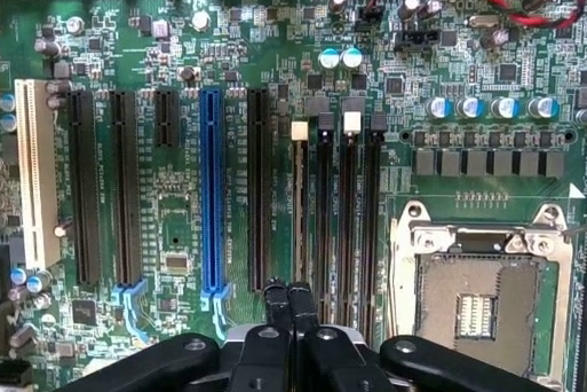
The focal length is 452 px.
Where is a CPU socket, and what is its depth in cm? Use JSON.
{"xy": [477, 302], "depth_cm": 19.6}
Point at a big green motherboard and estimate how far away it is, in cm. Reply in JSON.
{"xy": [167, 42], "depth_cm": 20.0}
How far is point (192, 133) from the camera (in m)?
0.204
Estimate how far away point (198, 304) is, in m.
0.213
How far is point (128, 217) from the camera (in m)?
0.206
